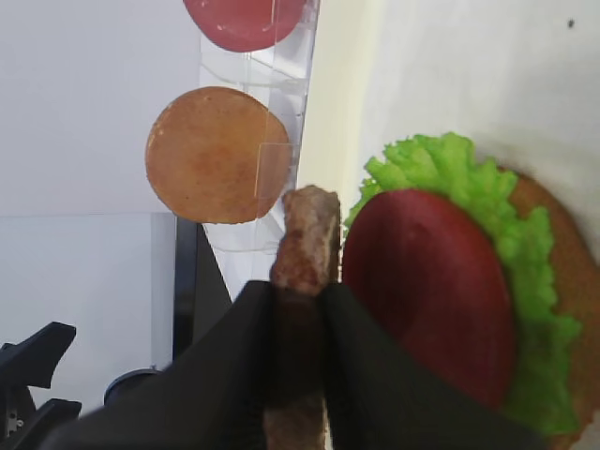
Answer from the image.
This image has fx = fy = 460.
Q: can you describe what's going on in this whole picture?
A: it looks like burger pieces being stacked on a pale surface, with a red slice and a frilly green leaf on top of a brown round piece on the right. a brown, rough-edged piece is held edge-on in the middle. on the left, an orange-brown round and another red slice sit by a clear plastic holder.
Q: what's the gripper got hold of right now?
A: a brown, rough-edged patty-like piece
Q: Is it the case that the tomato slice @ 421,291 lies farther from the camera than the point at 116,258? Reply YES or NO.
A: NO
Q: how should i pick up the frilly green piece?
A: gently, by its edge
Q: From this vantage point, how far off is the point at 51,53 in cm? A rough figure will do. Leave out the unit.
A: 63
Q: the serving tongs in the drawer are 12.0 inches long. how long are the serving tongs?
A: the serving tongs are 12.0 inches long.
